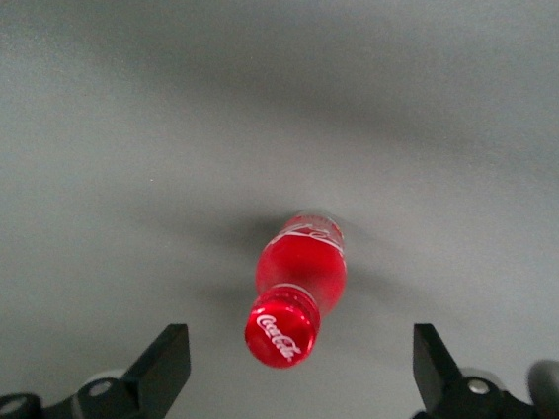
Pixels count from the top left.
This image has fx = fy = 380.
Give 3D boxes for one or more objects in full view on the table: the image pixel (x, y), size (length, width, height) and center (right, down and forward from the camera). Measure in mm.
- red coca-cola bottle: [301, 273], [43, 39, 185], [16, 26, 224] mm

